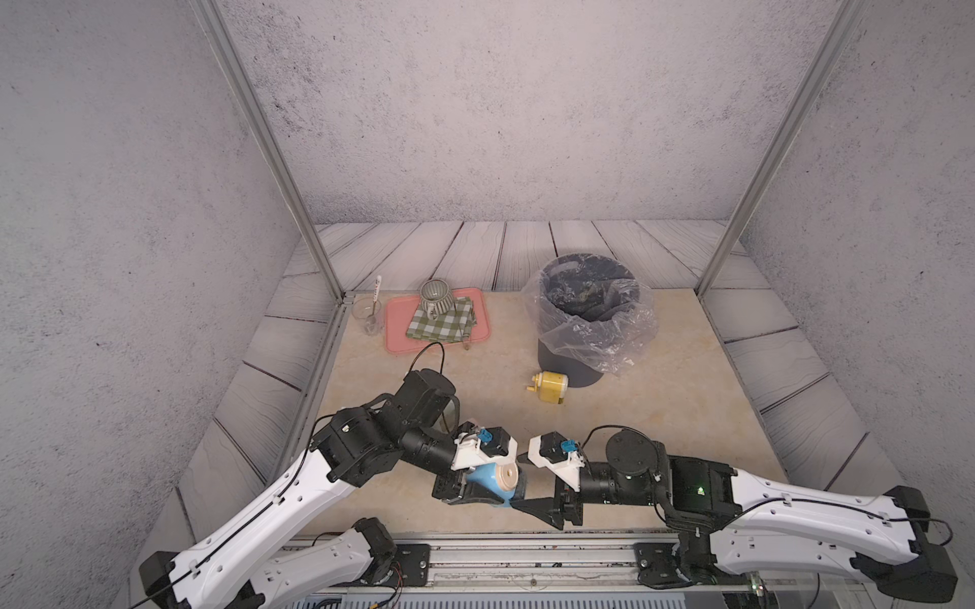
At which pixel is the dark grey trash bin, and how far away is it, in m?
(587, 302), 0.974 m
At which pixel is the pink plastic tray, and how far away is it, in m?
(400, 309), 1.188 m
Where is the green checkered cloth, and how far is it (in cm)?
(457, 324), 113.2 cm
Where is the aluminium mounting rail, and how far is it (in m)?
(406, 564), 0.742 m
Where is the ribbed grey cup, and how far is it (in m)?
(437, 300), 1.112 m
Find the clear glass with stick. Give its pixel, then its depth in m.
(368, 309), 1.126 m
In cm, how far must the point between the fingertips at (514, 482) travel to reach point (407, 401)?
23.1
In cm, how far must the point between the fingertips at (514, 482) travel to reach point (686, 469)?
24.7
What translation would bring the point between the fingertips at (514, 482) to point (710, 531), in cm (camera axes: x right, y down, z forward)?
23.8, 0.9, -12.1
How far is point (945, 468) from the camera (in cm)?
58.7
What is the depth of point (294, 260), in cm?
102.2
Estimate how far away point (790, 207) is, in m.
0.90
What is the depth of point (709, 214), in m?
1.06
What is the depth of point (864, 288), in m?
0.72
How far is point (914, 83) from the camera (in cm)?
62.2
